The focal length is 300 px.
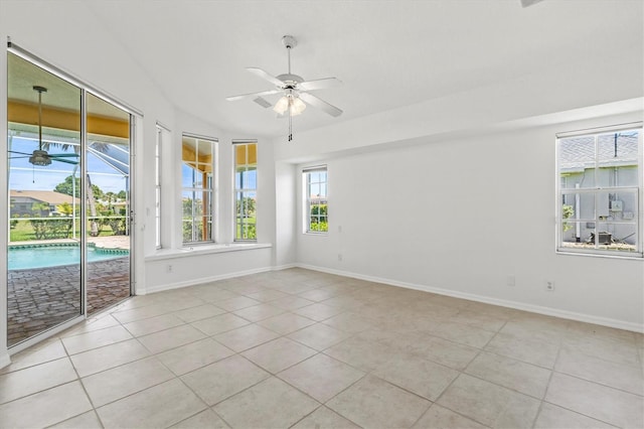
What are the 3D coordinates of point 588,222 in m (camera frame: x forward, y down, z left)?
(3.66, 0.09, -3.20)

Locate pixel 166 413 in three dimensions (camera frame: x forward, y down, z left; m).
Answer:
(1.87, 1.22, 0.95)

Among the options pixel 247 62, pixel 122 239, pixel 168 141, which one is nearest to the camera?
pixel 247 62

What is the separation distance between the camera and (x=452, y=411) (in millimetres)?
1908

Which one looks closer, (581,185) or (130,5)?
(130,5)

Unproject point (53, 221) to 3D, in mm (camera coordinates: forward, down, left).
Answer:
(3219, 69, 2835)

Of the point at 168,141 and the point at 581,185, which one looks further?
the point at 168,141

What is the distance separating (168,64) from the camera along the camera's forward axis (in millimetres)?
3809

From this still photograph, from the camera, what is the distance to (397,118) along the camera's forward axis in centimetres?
461

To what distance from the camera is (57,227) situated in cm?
327

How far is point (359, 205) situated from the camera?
223 inches

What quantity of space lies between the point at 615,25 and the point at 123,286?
6373 mm

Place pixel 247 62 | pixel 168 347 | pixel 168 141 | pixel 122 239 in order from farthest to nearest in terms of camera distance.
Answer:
1. pixel 168 141
2. pixel 122 239
3. pixel 247 62
4. pixel 168 347

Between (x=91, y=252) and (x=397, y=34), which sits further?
(x=91, y=252)

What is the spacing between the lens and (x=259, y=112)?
5000 millimetres

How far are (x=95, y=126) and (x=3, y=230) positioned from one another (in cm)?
236

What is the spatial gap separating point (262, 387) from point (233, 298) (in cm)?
234

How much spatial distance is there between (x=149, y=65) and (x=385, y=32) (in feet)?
10.1

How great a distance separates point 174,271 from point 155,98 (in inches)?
106

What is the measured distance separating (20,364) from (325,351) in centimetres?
245

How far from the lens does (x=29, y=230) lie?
2.99 metres

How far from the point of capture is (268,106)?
3.20 meters

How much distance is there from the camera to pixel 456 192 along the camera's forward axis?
177 inches
